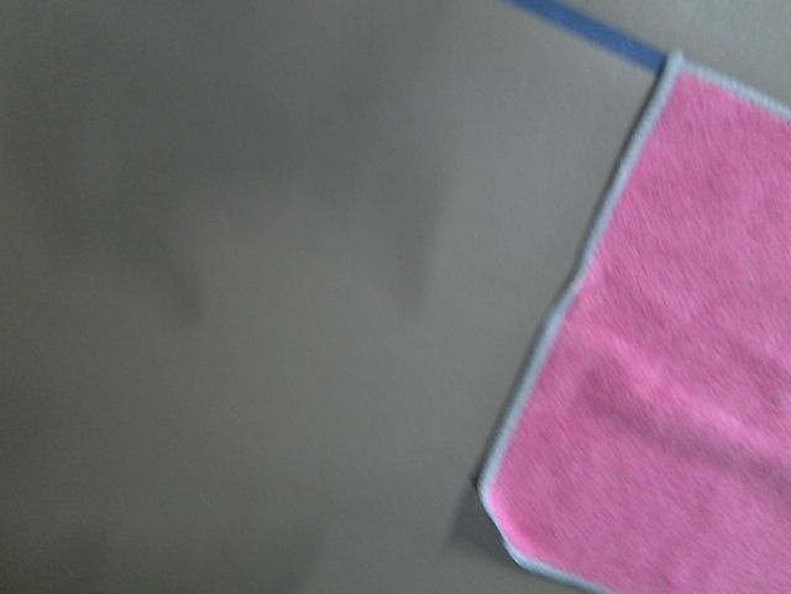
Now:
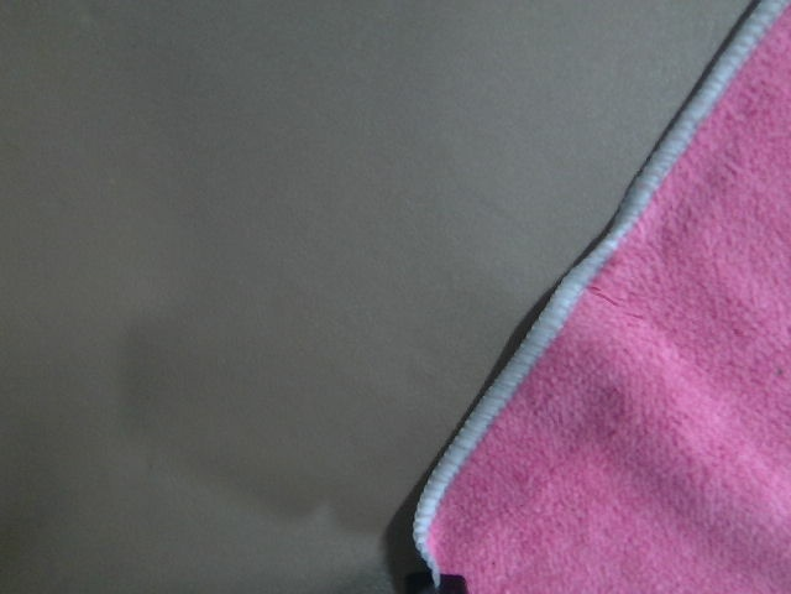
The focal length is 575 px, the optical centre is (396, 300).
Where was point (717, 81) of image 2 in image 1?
[621, 175]
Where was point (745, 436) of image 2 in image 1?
[674, 382]
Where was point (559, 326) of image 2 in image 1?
[551, 342]
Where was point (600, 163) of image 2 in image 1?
[559, 240]
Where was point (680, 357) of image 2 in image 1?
[627, 345]
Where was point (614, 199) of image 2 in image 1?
[571, 260]
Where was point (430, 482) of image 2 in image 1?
[494, 450]
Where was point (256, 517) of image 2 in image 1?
[395, 493]
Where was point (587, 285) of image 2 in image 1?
[565, 316]
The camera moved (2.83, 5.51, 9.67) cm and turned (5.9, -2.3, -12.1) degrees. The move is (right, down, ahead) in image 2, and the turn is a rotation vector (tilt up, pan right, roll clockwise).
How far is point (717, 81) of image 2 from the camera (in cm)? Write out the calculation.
In image 1: (621, 175)
Lens distortion: small
With the camera's turn undone = (621, 175) rotated by (-5.9, 2.3, 12.1) degrees = (660, 286)
Shift in y = 286 − 81 = 205 px
Pixels from centre = 286 − 300 = -14 px
Depth = (focal length × move down − pixels from centre × move ahead) ÷ shift = (575 × 5.51 − (-14) × 9.67) ÷ 205 = (3168.25 − (-135.38)) ÷ 205 = 3303.63 ÷ 205 = 16.1 cm
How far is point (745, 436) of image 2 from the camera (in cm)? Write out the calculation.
In image 1: (674, 382)
Lens distortion: small
With the camera's turn undone = (674, 382) rotated by (-5.9, 2.3, 12.1) degrees = (680, 508)
Shift in y = 508 − 436 = 72 px
Pixels from centre = 508 − 300 = 208 px
Depth = (focal length × move down − pixels from centre × move ahead) ÷ shift = (575 × 5.51 − 208 × 9.67) ÷ 72 = (3168.25 − 2011.36) ÷ 72 = 1156.89 ÷ 72 = 16.1 cm
